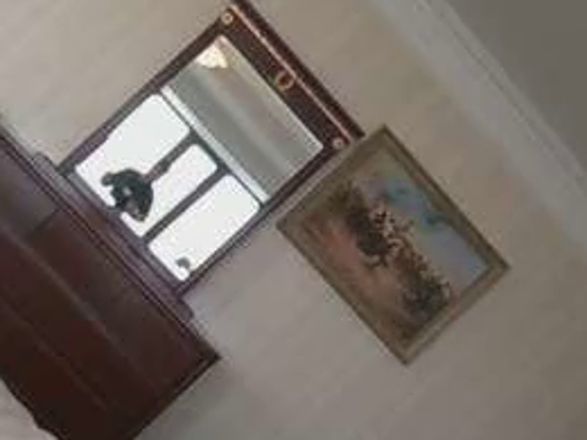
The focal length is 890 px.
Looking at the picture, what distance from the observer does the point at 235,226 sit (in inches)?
142.94

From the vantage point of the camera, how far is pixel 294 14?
370.6 cm

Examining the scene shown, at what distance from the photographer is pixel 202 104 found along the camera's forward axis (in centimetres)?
362.2

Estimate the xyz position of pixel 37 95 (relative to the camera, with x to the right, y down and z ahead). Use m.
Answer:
(-0.997, -0.474, 3.555)

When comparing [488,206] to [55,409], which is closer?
[55,409]

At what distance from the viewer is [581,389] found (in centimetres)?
384.6

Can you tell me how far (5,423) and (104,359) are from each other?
1653 mm

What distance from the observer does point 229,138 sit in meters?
3.64

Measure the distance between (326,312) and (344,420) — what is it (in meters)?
0.47

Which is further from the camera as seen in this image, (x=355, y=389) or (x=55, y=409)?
(x=355, y=389)

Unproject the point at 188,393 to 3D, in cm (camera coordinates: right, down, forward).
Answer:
(-42.9, 71.9, 361.0)

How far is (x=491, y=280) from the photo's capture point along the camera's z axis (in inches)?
149.22

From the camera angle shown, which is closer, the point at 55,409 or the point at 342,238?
the point at 55,409

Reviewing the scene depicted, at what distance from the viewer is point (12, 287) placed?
305.4 centimetres

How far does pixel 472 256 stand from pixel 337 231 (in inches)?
23.32

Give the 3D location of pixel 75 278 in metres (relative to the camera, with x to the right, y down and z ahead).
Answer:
(-0.753, 0.209, 3.088)

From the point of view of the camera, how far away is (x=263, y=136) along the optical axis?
11.988ft

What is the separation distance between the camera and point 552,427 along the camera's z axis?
382.4 cm

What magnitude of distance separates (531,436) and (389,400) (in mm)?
664

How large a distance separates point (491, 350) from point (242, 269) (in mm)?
1124

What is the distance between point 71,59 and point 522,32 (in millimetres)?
1722
